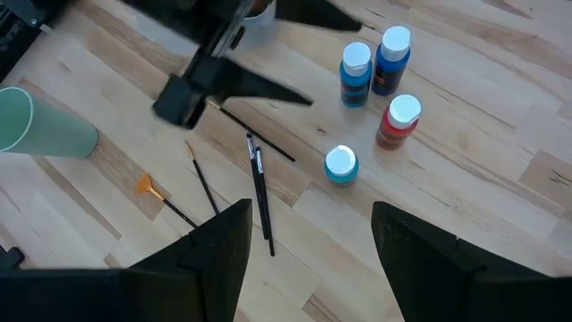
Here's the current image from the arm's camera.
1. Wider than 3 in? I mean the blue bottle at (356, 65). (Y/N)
N
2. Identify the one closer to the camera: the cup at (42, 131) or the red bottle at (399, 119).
The red bottle
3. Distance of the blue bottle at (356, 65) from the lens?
~10.9 in
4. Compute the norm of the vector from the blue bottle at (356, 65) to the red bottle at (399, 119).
~2.6 in
